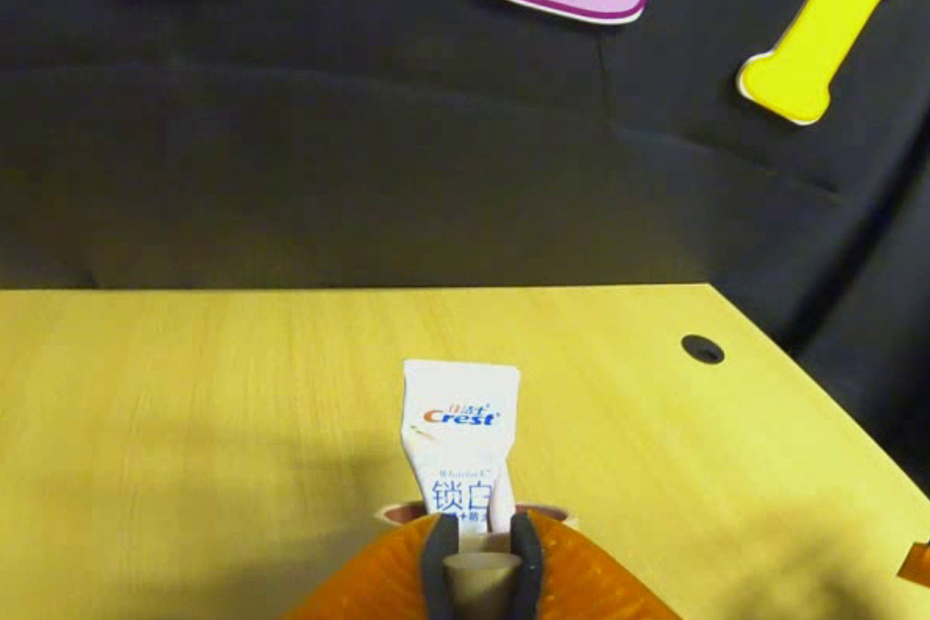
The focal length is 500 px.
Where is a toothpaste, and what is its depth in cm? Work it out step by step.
Position in the image: (461, 458)
Endpoints: (405, 452), (508, 456)
Apparent span = √((508 - 405)² + (456 - 452)²) = 103 px
Actual span ≈ 3.3 cm
Depth = focal length × actual span / apparent span = 500 × 3.3 / 103 = 16.0 cm
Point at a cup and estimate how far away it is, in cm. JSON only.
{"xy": [481, 569], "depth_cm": 10.3}
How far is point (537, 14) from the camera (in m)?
0.311
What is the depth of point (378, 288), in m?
0.493
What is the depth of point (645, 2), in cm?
31.7
